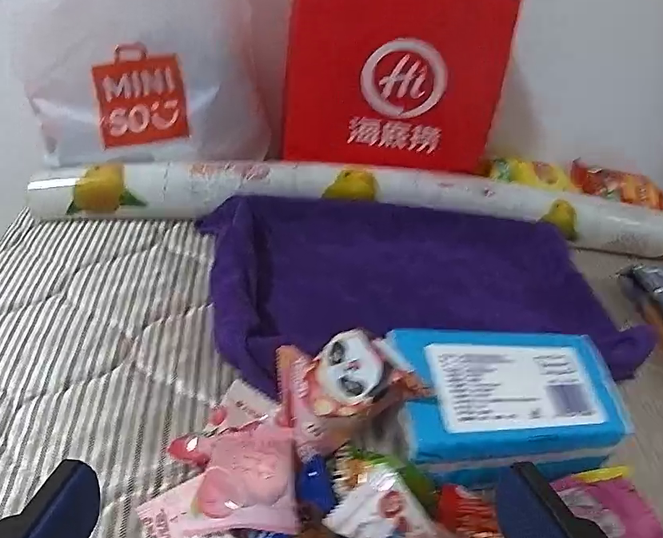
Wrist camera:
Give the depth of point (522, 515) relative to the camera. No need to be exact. 9 cm.
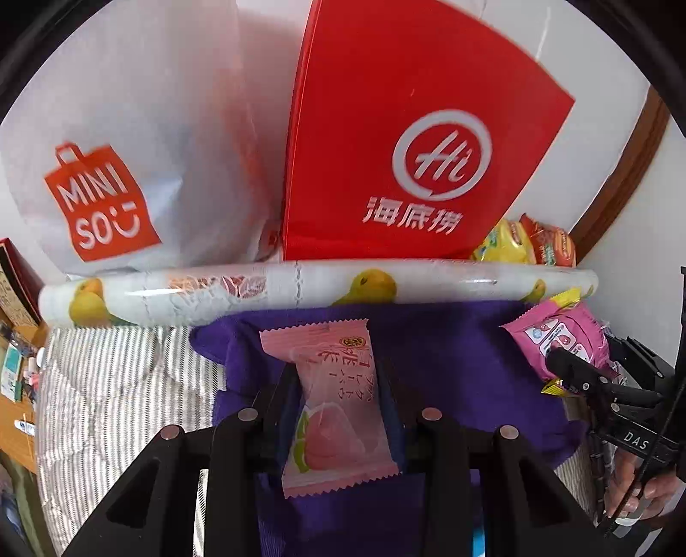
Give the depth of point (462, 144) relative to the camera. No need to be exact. 16 cm.
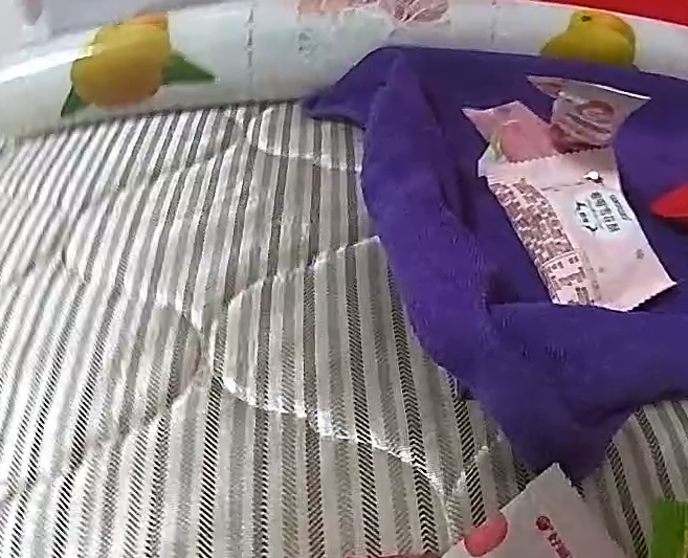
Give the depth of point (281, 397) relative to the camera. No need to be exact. 20 cm.
